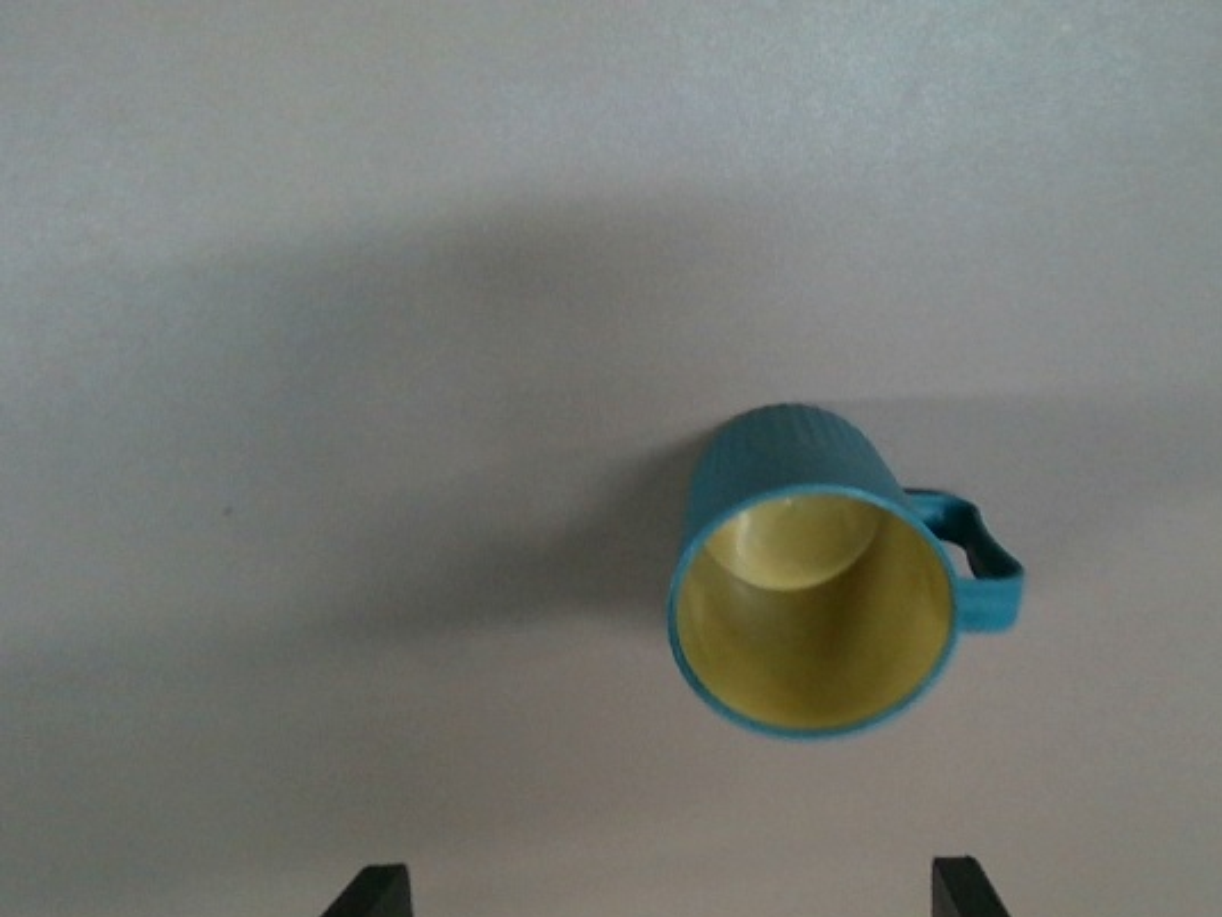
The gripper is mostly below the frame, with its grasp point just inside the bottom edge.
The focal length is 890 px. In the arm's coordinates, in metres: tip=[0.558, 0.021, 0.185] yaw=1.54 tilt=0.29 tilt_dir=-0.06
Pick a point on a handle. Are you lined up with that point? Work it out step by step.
Handle: pixel (990, 598)
Going straight down, the gripper lands at: (698, 596)
Gap right in the picture ≈ 0.089 m
Gap up in the picture ≈ -0.001 m
Picture right, in the arm's axes = (cos(yaw), sin(yaw)) = (cos(1.54), sin(1.54)) = (0.031, 1.000)
Picture up, in the arm's axes = (-sin(yaw), cos(yaw)) = (-1.000, 0.031)
Move = gap right × picture right + gap up × picture up = 0.089 × (0.031, 1.000) + (-0.001) × (-1.000, 0.031) = (0.004, 0.089) m
New position = tip + move = (0.558, 0.021) + (0.004, 0.089) = (0.562, 0.110) m
Distance to move = √(0.004² + 0.089²) = 0.089 m
Lined up (within 0.02 m)? 0.089 ≥ 0.02, so no
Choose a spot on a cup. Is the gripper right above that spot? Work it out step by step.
Cup: pixel (824, 605)
Going straight down, the gripper lands at: (698, 596)
Gap right in the picture ≈ 0.045 m
Gap up in the picture ≈ -0.033 m
Picture right, in the arm's axes = (cos(yaw), sin(yaw)) = (cos(1.54), sin(1.54)) = (0.031, 1.000)
Picture up, in the arm's axes = (-sin(yaw), cos(yaw)) = (-1.000, 0.031)
Move = gap right × picture right + gap up × picture up = 0.045 × (0.031, 1.000) + (-0.033) × (-1.000, 0.031) = (0.034, 0.044) m
New position = tip + move = (0.558, 0.021) + (0.034, 0.044) = (0.592, 0.065) m
Distance to move = √(0.034² + 0.044²) = 0.056 m
Lined up (within 0.02 m)? 0.056 ≥ 0.02, so no
